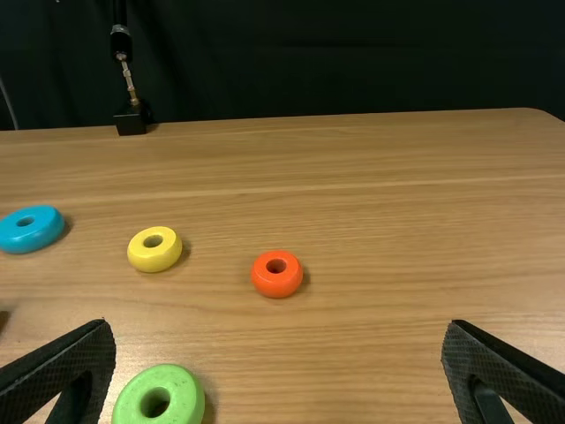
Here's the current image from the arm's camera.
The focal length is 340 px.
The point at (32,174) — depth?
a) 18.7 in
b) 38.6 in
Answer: a
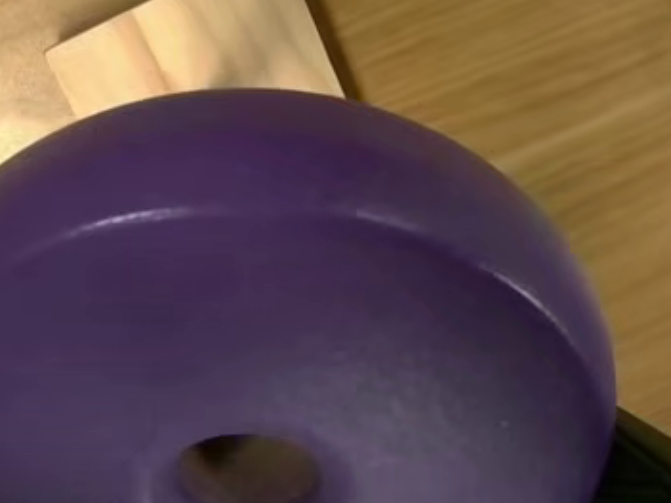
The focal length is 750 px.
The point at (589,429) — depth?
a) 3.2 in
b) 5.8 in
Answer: a
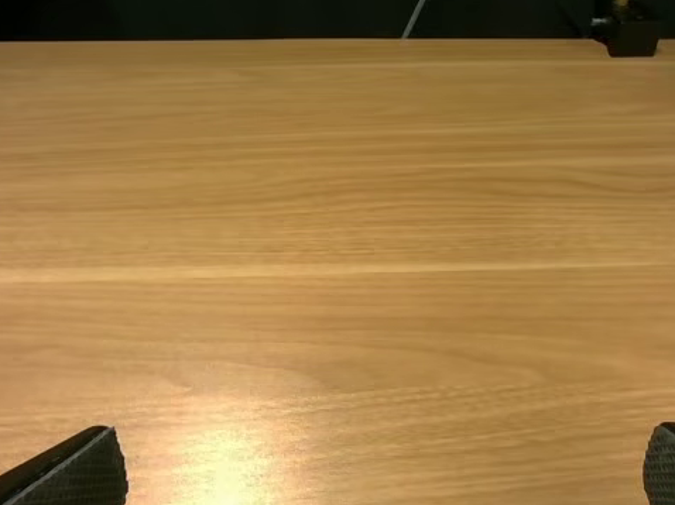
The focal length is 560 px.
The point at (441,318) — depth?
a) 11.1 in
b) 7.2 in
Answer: a
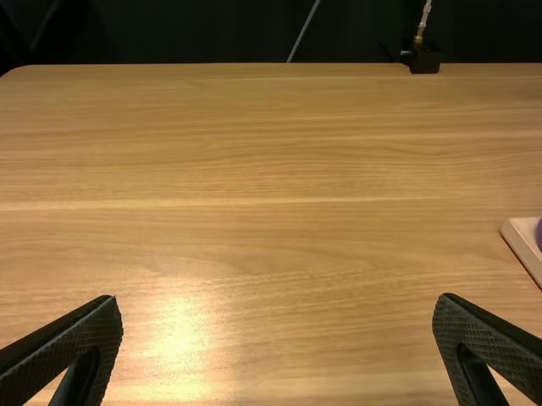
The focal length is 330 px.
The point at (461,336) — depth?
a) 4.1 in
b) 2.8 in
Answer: b
